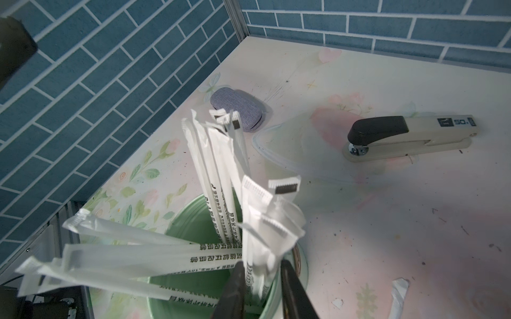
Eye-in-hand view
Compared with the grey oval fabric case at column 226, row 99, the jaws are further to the right in the image.
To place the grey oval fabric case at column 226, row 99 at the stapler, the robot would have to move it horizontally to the right in the image.
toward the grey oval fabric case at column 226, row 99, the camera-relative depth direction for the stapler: farther
